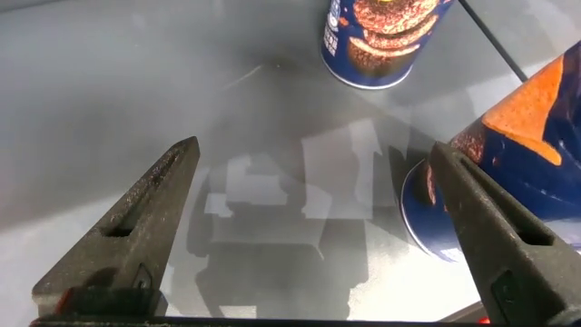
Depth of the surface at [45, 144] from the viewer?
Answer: 17.1cm
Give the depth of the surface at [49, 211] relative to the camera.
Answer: 15.7cm
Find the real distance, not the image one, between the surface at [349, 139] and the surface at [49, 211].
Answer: 17.4cm
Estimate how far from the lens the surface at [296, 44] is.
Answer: 21.2cm
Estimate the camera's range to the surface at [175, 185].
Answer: 10.5cm
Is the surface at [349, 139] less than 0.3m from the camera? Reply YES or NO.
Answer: YES
